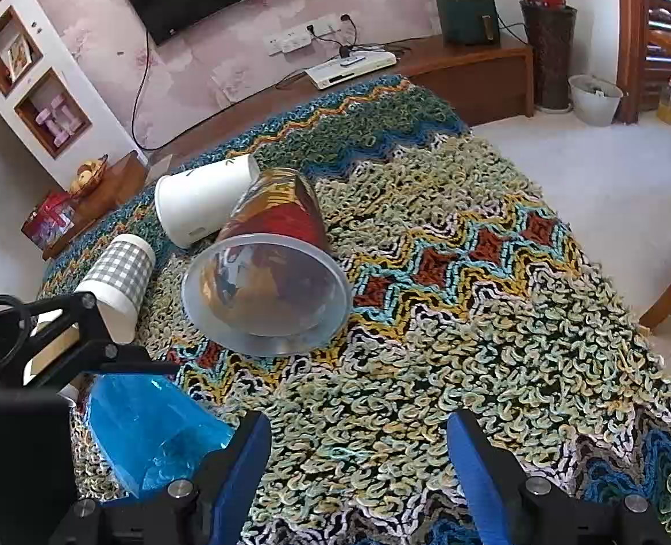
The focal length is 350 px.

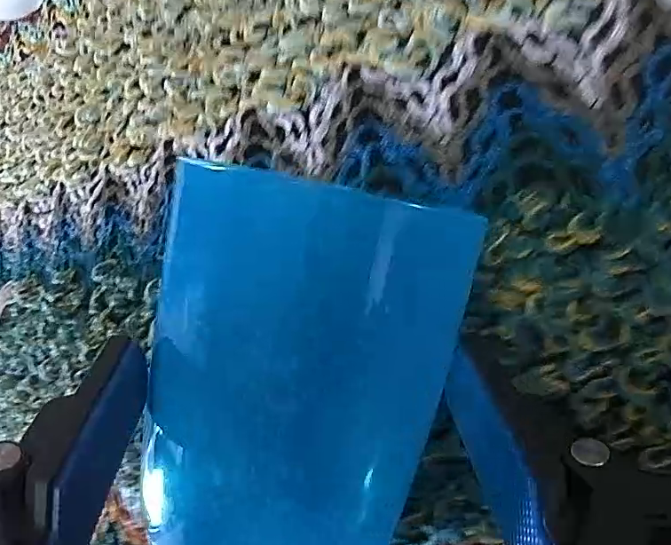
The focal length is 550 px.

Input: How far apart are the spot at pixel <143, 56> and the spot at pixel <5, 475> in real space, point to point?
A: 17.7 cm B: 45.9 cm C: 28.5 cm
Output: A
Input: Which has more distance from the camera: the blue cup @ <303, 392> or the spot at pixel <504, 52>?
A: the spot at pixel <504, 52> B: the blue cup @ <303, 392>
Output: A
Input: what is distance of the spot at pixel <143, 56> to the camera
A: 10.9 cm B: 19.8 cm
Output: B
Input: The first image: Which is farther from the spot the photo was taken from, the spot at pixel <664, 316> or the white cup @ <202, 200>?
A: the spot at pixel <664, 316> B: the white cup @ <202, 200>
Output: A
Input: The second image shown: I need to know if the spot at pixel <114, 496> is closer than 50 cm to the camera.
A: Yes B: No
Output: A
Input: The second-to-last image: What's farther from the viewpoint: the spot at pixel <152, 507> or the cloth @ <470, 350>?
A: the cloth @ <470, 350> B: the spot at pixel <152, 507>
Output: A
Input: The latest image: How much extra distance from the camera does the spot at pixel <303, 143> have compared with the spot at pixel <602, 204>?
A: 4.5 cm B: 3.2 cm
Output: A
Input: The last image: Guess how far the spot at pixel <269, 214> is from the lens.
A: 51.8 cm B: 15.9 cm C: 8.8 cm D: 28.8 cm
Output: C
